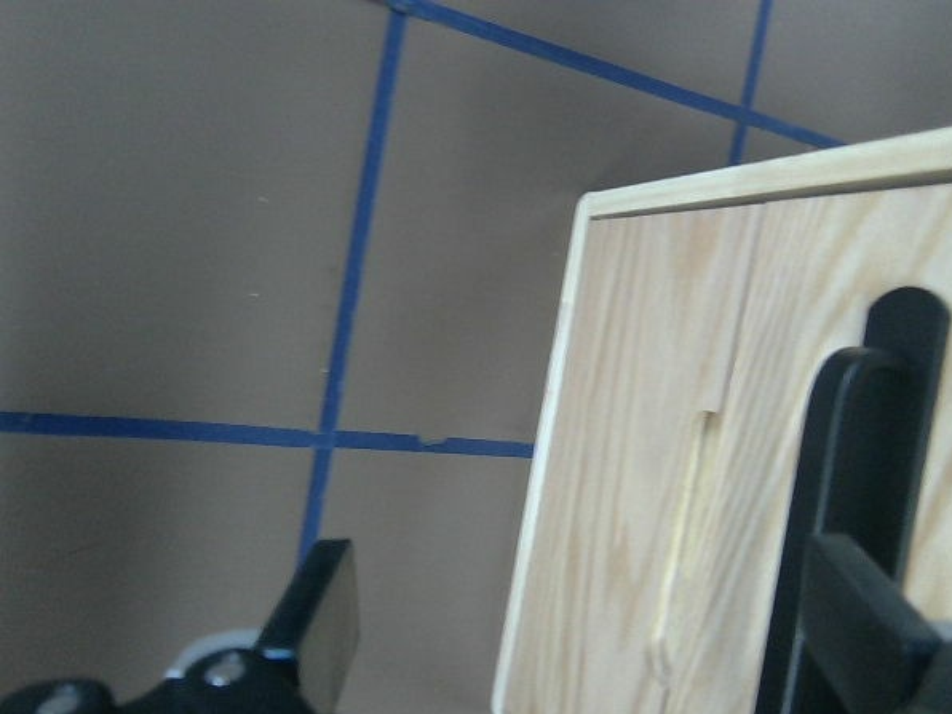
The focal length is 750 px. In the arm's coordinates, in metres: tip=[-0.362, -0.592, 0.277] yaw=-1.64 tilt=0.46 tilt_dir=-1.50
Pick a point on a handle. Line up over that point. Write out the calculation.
Handle: pixel (848, 464)
Going straight down, the gripper lands at: (335, 390)
Gap right in the picture ≈ 0.105 m
Gap up in the picture ≈ 0.003 m
Picture right, in the arm's axes = (cos(yaw), sin(yaw)) = (cos(-1.64), sin(-1.64)) = (-0.069, -0.998)
Picture up, in the arm's axes = (-sin(yaw), cos(yaw)) = (0.998, -0.069)
Move = gap right * picture right + gap up * picture up = 0.105 * (-0.069, -0.998) + 0.003 * (0.998, -0.069) = (-0.004, -0.105) m
Target = tip + move = (-0.362, -0.592) + (-0.004, -0.105) = (-0.366, -0.697) m
Length of the move = sqrt((-0.004)^2 + (-0.105)^2) = 0.105 m
Lined up before moving (within 0.02 m)? 0.105 >= 0.02, so no
